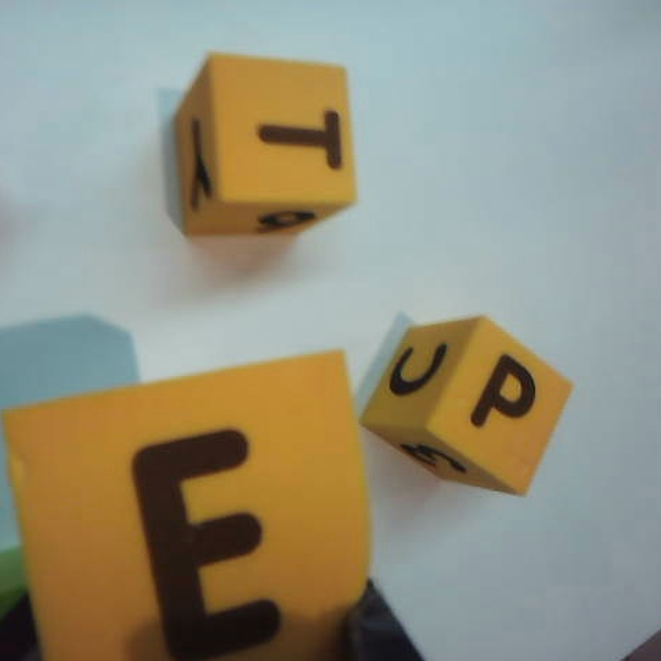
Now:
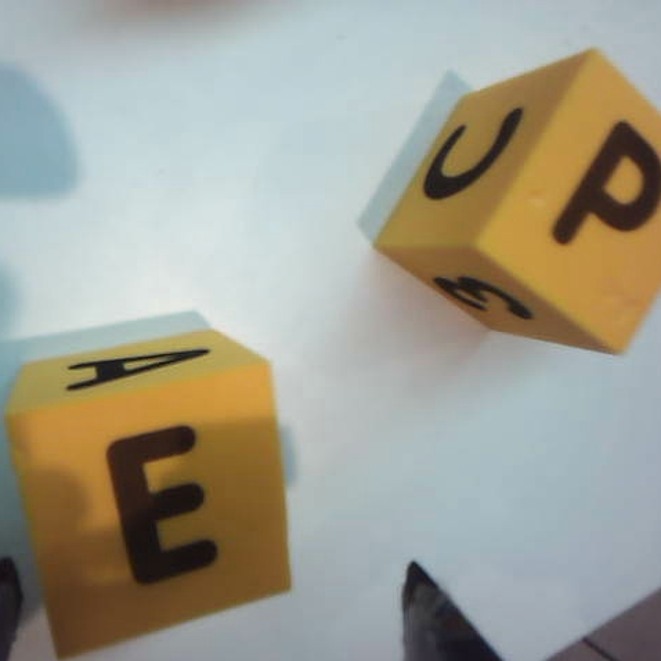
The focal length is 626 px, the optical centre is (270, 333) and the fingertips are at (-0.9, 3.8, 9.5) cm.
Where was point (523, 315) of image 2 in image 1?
[460, 469]
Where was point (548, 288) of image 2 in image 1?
[473, 453]
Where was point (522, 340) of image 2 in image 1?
[461, 487]
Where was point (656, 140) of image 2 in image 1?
[526, 364]
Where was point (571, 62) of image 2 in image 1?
[471, 322]
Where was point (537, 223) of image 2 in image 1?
[462, 414]
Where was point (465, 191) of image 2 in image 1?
[416, 392]
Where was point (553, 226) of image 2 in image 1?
[472, 416]
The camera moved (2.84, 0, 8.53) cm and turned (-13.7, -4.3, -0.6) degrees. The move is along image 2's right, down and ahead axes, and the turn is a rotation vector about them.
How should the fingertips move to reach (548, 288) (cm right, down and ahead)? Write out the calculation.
Match in image 1: (473, 453)
Lens distortion: small
Without the rotation = (473, 453) rotated by (13.7, 4.3, 0.6) degrees = (522, 305)
Shift in x = 522 - 548 = -26 px
Pixels from centre = 522 - 270 = 252 px
Depth = (focal length · move right - pixels from centre · move ahead) / shift = (626 · 2.84 - 252 · 8.53) / (-26) = (1777.84 - 2149.56) / (-26) = -371.72 / (-26) = 14.3 cm
Right of the camera = (x - centre x) · depth / focal length = (548 - 270) · 14.3 / 626 = 6.4 cm
Down from the camera = (y - centre y) · depth / focal length = (288 - 333) · 14.3 / 626 = -1.0 cm
From the fingertips = (right, down, depth) - fingertips = (6.4, -1.0, 14.3) - (-0.9, 3.8, 9.5) = (7.3, -4.8, 4.8) cm
Between the fingers? no
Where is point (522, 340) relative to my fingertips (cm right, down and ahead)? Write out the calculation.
Match in image 1: (461, 487)
Lens distortion: small, but there's too little parallax to triangulate reliably
Depth by eye ≈ 20.1 cm
Right of the camera = (x - centre x) · depth / focal length = (522 - 270) · 20.1 / 626 = 8.1 cm
Down from the camera = (y - centre y) · depth / focal length = (340 - 333) · 20.1 / 626 = 0.2 cm
From the fingertips = (right, down, depth) - fingertips = (8.1, 0.2, 20.1) - (-0.9, 3.8, 9.5) = (9.0, -3.6, 10.6) cm
Between the fingers? no
